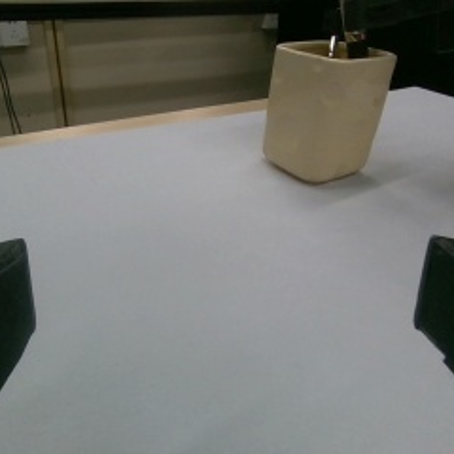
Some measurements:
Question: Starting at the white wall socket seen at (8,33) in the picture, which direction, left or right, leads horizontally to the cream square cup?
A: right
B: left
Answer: A

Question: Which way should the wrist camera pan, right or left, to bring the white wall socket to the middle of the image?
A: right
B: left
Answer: B

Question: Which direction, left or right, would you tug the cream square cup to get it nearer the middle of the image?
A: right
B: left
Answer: B

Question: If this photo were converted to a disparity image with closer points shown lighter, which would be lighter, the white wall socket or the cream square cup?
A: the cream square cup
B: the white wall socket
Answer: A

